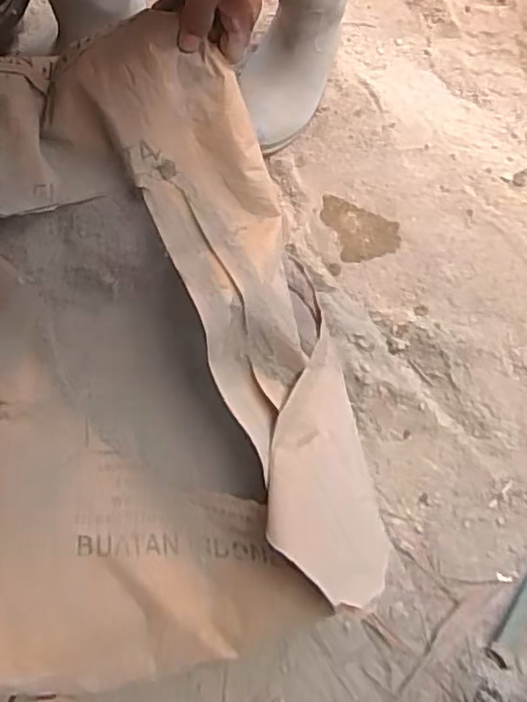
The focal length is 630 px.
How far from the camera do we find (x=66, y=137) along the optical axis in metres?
0.512

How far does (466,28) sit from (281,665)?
918mm

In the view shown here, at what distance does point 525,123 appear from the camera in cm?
98.3

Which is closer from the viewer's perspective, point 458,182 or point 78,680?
point 78,680

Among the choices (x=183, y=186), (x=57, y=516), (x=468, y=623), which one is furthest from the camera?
(x=468, y=623)

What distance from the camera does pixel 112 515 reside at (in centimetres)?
63.1

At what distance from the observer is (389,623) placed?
0.848 metres

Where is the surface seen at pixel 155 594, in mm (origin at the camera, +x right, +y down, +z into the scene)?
(-102, 196, 632)

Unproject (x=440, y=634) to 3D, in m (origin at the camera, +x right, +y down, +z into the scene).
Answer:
(0.176, 0.276, 0.849)

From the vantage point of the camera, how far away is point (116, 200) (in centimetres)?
53.6

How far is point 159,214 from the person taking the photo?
20.57 inches

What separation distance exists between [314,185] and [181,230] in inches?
15.85

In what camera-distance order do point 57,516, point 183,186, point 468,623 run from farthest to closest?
point 468,623
point 57,516
point 183,186

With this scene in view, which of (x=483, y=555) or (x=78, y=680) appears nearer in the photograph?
(x=78, y=680)

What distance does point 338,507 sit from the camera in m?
0.600

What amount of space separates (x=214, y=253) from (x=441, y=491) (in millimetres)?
484

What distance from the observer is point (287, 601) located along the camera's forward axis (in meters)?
0.647

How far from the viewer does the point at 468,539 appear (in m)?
0.883

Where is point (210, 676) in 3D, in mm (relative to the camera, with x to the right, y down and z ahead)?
(-72, 331, 833)

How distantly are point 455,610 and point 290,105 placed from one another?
619 millimetres

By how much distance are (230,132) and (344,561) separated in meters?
0.354

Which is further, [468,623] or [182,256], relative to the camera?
[468,623]

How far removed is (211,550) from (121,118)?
1.295 feet
